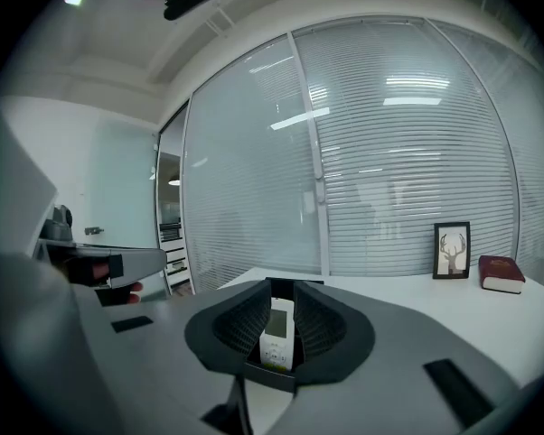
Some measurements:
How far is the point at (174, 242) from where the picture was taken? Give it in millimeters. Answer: 1922 mm
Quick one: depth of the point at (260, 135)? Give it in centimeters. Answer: 66.6 cm
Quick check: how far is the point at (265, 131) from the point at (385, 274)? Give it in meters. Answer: 0.880 m
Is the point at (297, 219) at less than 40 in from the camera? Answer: yes
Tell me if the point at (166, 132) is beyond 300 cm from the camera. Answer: no
